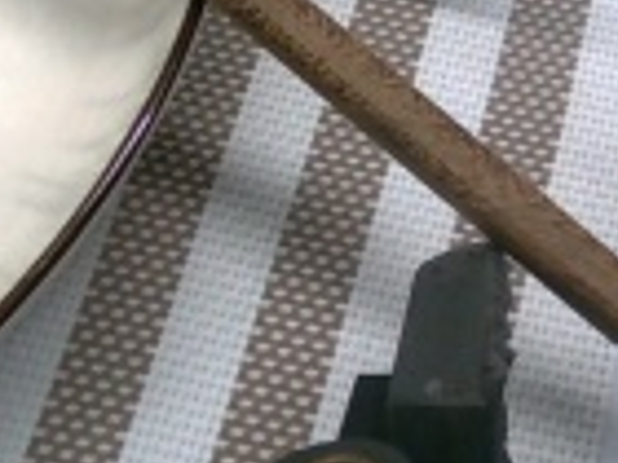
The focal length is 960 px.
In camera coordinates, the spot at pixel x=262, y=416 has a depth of 127 mm.
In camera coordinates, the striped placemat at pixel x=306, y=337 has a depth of 130 mm.
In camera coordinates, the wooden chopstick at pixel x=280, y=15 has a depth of 91 mm.
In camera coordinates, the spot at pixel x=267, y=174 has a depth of 138 mm.
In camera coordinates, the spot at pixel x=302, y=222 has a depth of 135 mm.
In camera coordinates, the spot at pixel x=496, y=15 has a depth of 143 mm.
